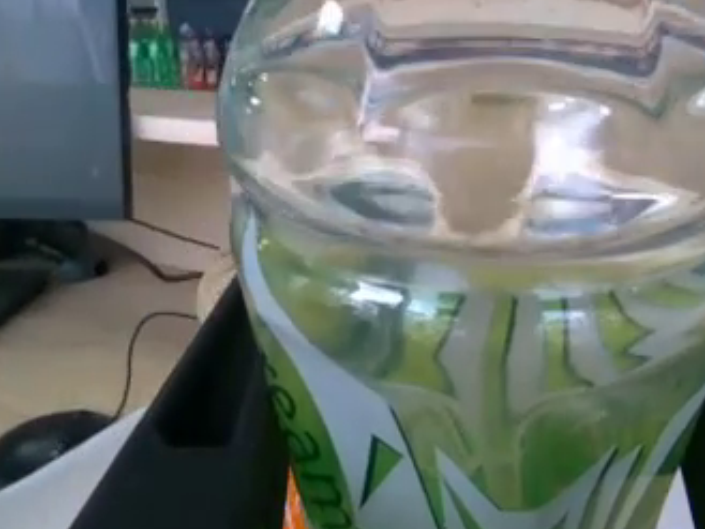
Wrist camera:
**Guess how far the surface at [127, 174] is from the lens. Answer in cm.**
approx. 54.3 centimetres

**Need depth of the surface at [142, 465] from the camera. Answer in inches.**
approx. 3.2 inches

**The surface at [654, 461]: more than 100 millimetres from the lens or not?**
no

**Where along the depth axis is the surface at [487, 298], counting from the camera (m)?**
approx. 0.072 metres

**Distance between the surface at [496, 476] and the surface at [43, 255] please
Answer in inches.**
approx. 28.3 inches

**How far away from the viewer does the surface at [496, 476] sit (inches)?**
approx. 3.2 inches

